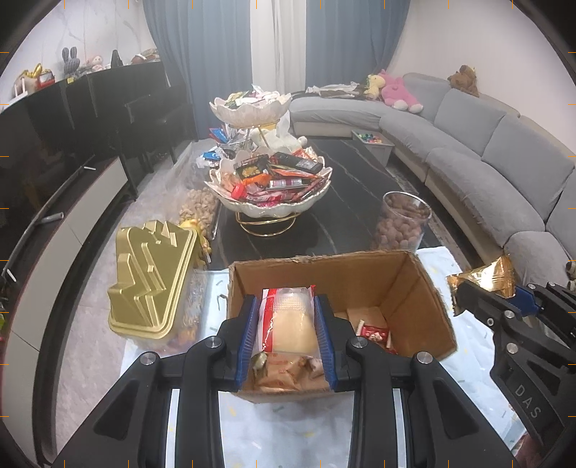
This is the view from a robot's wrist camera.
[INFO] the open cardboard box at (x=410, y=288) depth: 264 mm
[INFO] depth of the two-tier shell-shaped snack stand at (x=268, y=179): 450 mm
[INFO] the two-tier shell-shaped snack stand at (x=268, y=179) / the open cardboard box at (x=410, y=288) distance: 340 mm
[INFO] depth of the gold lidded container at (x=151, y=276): 260 mm
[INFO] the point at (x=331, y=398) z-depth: 263 mm
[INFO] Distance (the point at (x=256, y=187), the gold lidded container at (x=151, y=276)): 282 mm
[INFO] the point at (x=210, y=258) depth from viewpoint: 466 mm
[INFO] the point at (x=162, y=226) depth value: 322 mm
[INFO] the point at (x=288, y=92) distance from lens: 2059 mm
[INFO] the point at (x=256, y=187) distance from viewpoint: 455 mm
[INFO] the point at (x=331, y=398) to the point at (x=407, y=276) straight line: 207 mm
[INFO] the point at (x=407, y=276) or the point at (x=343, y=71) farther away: The point at (x=343, y=71)
